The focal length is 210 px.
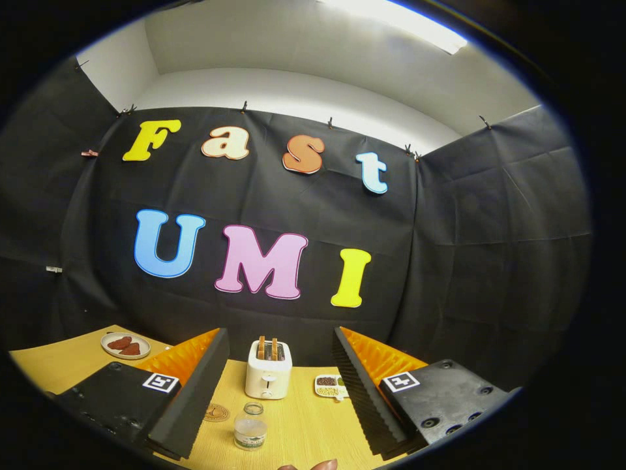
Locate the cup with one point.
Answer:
(250, 426)

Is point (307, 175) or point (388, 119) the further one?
point (388, 119)

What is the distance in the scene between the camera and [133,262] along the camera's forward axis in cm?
66.9

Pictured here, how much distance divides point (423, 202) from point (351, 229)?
0.52m

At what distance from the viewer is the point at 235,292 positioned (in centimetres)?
76.6

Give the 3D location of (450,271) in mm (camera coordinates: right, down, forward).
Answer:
(679, 191, 870)

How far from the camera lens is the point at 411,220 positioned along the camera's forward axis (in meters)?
1.08

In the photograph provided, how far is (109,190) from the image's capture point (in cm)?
68.2

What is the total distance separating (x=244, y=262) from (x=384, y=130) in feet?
4.40

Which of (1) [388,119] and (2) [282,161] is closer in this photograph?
(2) [282,161]

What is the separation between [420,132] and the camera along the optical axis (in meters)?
1.44

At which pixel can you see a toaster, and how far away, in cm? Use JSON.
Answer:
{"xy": [268, 369], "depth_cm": 42.9}

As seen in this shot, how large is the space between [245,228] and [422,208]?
94.2 cm

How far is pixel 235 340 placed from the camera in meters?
0.72

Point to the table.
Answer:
(310, 425)

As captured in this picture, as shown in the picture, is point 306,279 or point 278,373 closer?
point 278,373

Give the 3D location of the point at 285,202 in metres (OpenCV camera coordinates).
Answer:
(-0.114, -0.163, 0.904)

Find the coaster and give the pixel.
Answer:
[216,412]

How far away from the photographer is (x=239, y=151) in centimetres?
90.8

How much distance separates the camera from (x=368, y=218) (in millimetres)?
996

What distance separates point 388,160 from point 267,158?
27.03 inches
